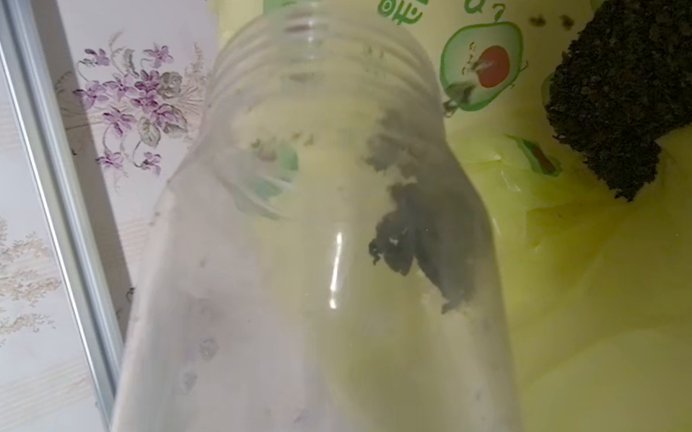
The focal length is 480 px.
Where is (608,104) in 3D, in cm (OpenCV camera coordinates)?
(18.0, -7.2, 35.2)

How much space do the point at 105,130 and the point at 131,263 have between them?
0.387 feet

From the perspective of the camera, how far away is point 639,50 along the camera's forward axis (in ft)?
1.074

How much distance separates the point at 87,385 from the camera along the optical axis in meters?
0.425

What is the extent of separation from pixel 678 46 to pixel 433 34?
0.490 ft

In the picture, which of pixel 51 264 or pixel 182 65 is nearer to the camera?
pixel 51 264

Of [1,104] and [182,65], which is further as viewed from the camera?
[182,65]

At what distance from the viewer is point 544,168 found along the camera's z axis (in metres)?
0.331

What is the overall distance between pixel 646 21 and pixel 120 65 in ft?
1.361

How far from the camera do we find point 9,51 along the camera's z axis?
38.5cm

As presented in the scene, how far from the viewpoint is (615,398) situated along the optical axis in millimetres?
171

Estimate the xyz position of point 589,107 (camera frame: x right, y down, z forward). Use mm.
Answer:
(169, -70, 356)

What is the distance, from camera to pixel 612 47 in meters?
0.334

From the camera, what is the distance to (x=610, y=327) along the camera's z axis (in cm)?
21.3

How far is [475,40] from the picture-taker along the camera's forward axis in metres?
0.322

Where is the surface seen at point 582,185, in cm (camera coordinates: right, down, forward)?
(16.4, -1.9, 35.3)

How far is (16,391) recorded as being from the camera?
39.4 cm

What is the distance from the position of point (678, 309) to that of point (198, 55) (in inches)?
17.29

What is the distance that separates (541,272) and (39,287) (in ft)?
1.305

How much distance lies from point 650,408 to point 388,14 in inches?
8.82
